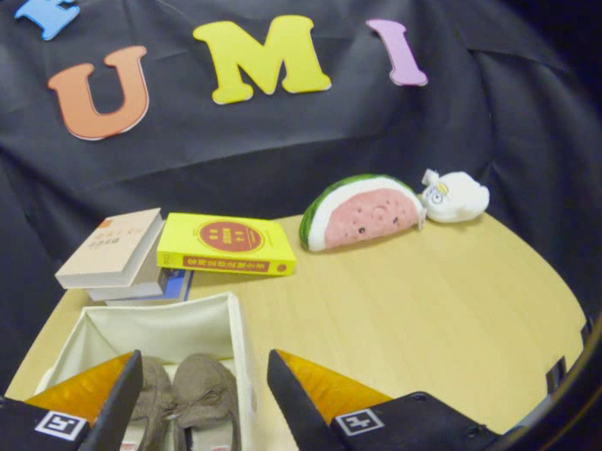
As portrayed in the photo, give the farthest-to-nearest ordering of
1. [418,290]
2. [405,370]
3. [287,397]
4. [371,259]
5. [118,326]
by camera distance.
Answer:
[371,259]
[418,290]
[405,370]
[118,326]
[287,397]

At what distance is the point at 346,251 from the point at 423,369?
14.05 inches

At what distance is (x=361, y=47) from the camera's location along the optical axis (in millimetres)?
701

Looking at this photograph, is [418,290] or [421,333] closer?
[421,333]

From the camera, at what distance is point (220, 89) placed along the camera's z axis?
2.212 feet

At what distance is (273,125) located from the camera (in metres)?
0.758

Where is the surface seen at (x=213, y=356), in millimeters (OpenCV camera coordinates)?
(-97, 189, 300)

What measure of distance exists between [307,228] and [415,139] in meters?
0.615

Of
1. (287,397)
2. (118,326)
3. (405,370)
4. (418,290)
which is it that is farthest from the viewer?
(418,290)

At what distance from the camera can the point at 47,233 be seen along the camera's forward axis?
0.680m

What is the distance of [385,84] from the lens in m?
0.773

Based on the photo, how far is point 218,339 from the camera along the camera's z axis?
0.286 metres

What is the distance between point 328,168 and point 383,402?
0.816 metres

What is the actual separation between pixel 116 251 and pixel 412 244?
0.648 meters

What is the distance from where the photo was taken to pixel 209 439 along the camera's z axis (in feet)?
0.679

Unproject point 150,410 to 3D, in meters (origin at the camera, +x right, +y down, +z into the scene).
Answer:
(-0.143, 0.239, 0.208)

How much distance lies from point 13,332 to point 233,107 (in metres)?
1.110

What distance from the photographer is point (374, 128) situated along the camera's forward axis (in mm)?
836

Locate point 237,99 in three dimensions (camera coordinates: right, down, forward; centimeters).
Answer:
(-15.4, -41.1, 70.0)

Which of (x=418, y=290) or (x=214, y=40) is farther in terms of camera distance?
(x=214, y=40)

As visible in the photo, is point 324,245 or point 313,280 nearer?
point 313,280

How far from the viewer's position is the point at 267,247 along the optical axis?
542mm

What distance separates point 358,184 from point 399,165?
414mm
